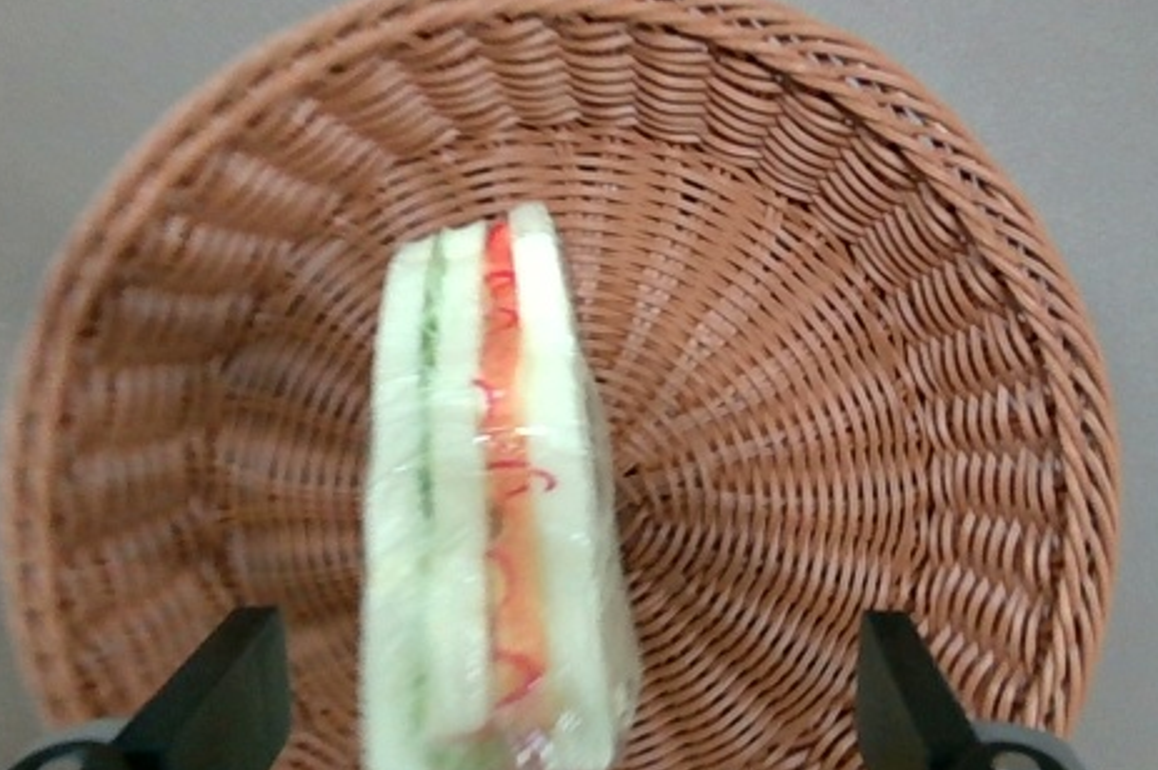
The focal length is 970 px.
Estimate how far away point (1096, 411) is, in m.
0.251
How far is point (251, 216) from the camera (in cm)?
26.7
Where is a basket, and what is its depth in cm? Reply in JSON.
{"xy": [841, 353], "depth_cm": 29.1}
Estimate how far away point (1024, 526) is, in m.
0.269
